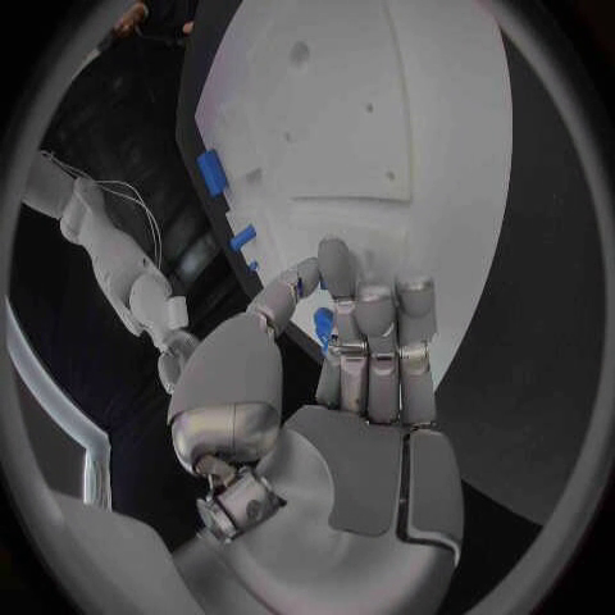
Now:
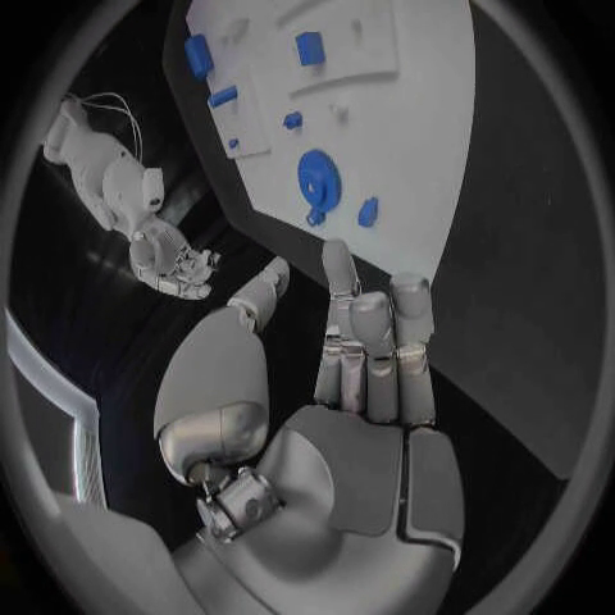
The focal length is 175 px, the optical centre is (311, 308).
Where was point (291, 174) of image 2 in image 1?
[308, 309]
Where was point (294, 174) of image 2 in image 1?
[310, 310]
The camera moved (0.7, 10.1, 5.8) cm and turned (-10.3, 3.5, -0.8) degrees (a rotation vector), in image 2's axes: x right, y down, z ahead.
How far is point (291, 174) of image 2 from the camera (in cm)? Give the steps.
Same point in image 1: (308, 309)
Lens distortion: too large to triangulate
Depth ≈ 21.7 cm
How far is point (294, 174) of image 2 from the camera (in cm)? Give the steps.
Same point in image 1: (310, 310)
Lens distortion: too large to triangulate
Depth ≈ 21.3 cm
